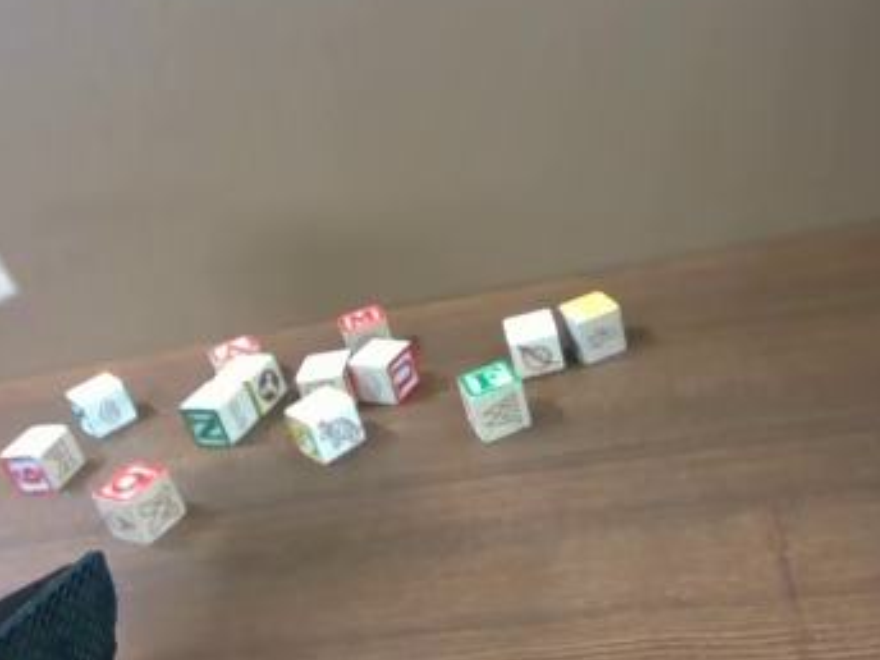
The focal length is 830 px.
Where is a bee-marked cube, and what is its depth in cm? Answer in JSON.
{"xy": [139, 497], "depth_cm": 43.2}
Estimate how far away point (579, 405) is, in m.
0.47
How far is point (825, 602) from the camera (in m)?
0.31
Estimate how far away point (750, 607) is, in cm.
31.8
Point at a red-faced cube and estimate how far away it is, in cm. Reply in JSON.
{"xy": [364, 326], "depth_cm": 56.1}
